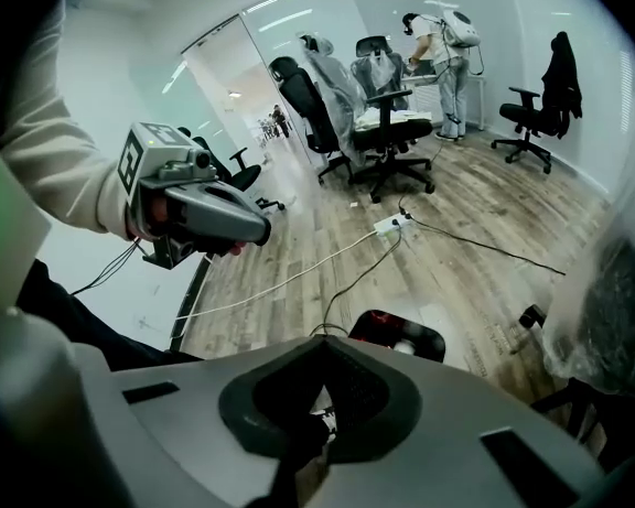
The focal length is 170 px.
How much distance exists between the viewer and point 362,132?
35.01 inches

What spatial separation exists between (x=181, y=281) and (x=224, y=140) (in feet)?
8.049

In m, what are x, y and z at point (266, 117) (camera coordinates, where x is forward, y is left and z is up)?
(3.333, 1.270, 3.309)

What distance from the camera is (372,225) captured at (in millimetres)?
992

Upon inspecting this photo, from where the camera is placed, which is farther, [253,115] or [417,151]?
[253,115]

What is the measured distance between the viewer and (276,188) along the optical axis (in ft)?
6.931

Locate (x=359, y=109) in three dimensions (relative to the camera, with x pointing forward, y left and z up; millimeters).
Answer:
(924, -281, 999)

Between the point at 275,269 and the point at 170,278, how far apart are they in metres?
0.910

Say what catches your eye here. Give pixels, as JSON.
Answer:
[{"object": "person", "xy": [445, 50]}]

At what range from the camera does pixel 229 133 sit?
252.7cm

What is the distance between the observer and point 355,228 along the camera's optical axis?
1032 millimetres

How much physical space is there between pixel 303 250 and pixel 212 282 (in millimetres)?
880

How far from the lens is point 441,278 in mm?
611

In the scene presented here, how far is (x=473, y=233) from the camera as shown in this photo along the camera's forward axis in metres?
0.662

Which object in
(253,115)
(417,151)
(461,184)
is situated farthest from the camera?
(253,115)

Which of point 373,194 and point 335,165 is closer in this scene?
point 373,194

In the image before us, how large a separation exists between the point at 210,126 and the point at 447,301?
3453 millimetres

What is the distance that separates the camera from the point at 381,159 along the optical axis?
121.5cm
